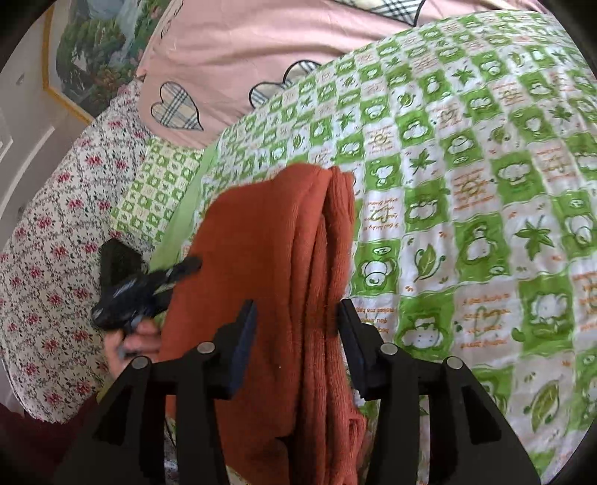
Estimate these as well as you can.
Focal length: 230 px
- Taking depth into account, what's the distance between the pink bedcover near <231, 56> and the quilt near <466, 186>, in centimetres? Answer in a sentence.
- The quilt near <466, 186> lies at a distance from the pink bedcover near <231, 56> of about 47.1 centimetres.
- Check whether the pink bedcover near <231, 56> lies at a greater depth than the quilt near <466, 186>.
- Yes.
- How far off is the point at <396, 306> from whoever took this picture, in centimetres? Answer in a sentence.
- The point at <396, 306> appears at a camera distance of 14.1 centimetres.
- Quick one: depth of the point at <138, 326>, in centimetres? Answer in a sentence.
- In camera coordinates, the point at <138, 326> has a depth of 22.3 centimetres.
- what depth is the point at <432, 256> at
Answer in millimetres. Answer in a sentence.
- The point at <432, 256> appears at a camera distance of 136 millimetres.
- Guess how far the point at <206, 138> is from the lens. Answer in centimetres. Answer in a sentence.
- The estimated depth of the point at <206, 138> from the camera is 61.8 centimetres.
